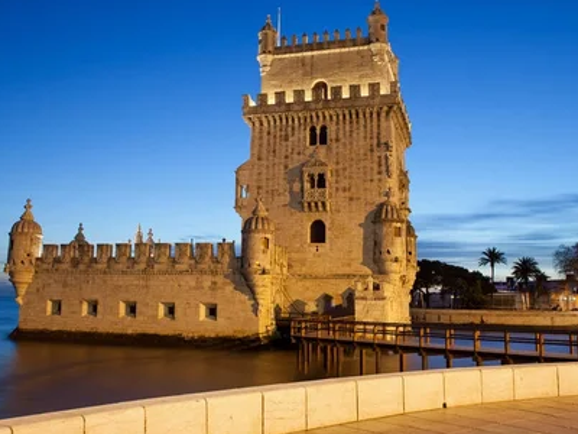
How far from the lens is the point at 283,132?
38995 mm

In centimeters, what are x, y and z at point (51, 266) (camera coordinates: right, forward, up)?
(-1517, 3872, -317)

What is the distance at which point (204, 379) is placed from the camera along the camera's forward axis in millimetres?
26125

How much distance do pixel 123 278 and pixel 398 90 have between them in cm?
2031

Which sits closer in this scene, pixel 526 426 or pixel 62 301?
pixel 526 426

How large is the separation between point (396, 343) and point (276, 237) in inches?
591

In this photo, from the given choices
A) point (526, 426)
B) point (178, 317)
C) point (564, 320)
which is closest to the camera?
point (526, 426)

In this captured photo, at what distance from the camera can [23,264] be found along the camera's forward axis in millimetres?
38659

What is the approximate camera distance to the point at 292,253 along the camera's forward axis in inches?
1485

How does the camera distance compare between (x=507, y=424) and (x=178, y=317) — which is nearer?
(x=507, y=424)

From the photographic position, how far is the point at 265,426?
7.56 m

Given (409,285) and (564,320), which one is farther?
(564,320)

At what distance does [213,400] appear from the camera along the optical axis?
7039mm

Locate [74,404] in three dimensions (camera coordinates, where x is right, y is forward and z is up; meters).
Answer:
(-7.72, 21.99, -6.72)

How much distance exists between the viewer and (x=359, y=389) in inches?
342

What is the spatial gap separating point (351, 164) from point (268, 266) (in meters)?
8.60

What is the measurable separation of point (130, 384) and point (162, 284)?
1107 centimetres

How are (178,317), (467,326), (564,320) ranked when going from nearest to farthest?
(467,326), (178,317), (564,320)

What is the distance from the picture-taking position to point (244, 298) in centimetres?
3443

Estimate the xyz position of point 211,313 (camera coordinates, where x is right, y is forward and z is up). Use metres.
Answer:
(-4.47, 35.36, -5.53)

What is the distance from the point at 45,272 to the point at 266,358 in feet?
54.5

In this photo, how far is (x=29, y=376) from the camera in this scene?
27648 mm

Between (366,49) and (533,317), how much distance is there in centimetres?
3376
